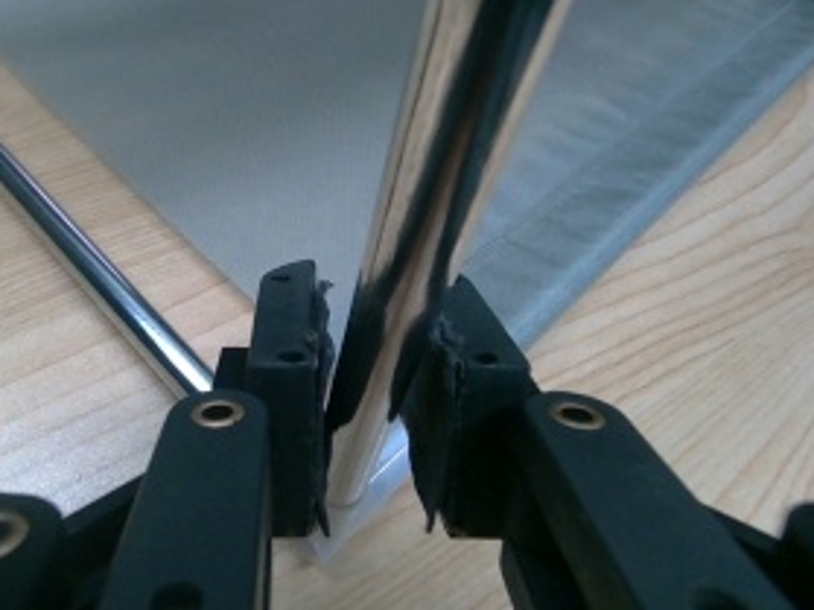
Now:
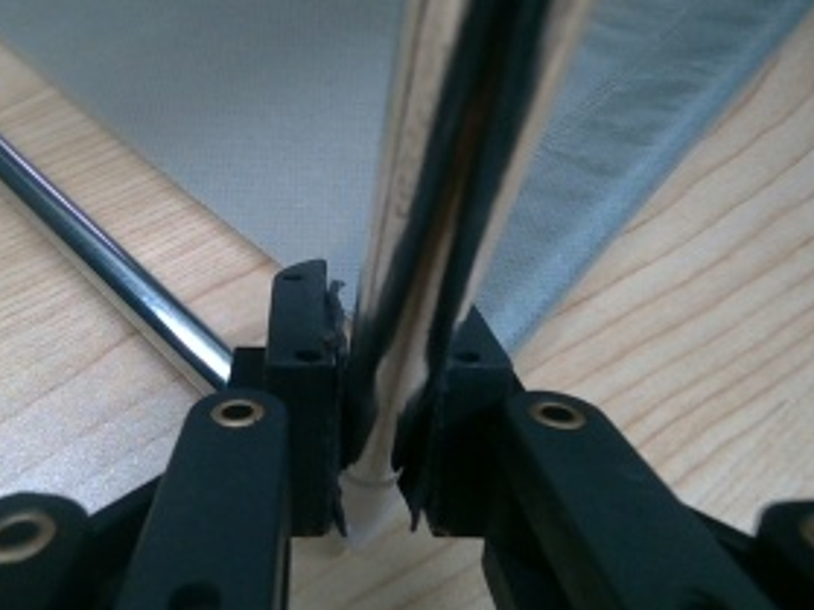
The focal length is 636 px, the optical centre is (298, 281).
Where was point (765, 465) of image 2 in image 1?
[719, 375]
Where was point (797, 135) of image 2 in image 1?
[756, 171]
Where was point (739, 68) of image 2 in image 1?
[716, 120]
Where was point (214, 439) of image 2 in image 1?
on the gripper
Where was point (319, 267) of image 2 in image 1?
on the gripper
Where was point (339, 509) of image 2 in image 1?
on the gripper
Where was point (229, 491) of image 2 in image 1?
on the gripper
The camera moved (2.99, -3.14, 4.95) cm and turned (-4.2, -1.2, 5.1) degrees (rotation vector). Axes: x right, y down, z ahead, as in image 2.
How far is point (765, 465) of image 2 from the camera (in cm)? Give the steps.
In image 1: (719, 375)
Lens distortion: small
Corrected for the turn = (719, 375) rotated by (4.2, 1.2, -5.1) degrees = (741, 290)
Shift in y = 290 - 465 = -175 px
Pixels from centre = 290 - 281 = 9 px
Depth = (focal length * move down - pixels from centre * move ahead) / shift = (636 * (-3.14) - 9 * 4.95) / (-175) = (-1997.04 - 44.55) / (-175) = -2041.59 / (-175) = 11.7 cm
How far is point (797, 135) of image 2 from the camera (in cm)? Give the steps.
In image 1: (756, 171)
Lens distortion: small
Corrected for the turn = (756, 171) rotated by (4.2, 1.2, -5.1) degrees = (771, 78)
Shift in y = 78 - 135 = -57 px
Pixels from centre = 78 - 281 = -203 px
Depth = (focal length * move down - pixels from centre * move ahead) / shift = (636 * (-3.14) - (-203) * 4.95) / (-57) = (-1997.04 - (-1004.85)) / (-57) = -992.19 / (-57) = 17.4 cm
